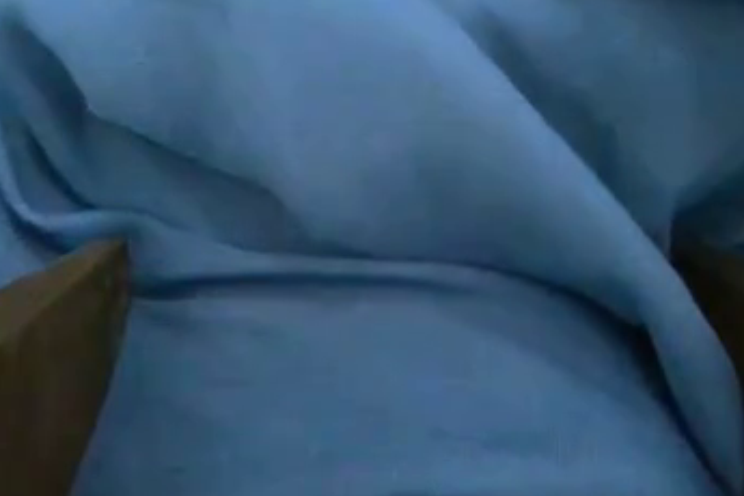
### Is the cloth seen at [412, 37] less than 0.9 inches from where the fingers end?
A. No
B. Yes
A

